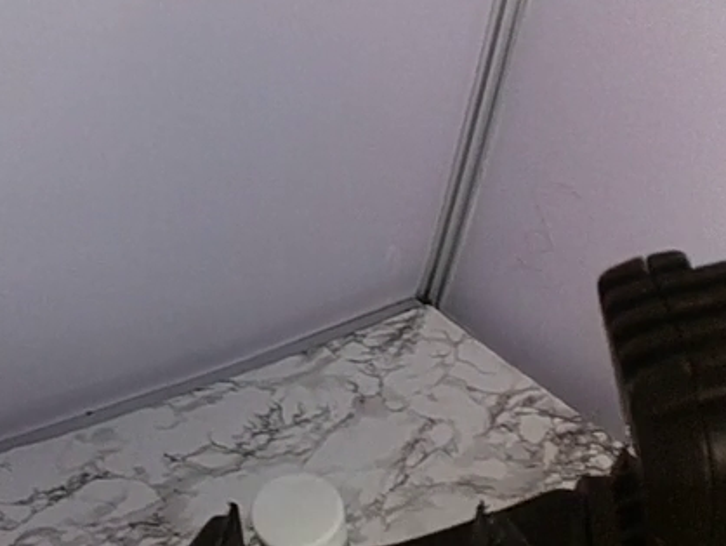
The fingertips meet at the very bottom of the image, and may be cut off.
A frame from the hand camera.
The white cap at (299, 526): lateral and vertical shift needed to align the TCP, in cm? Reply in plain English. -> 1.0cm left and 0.6cm up, roughly.
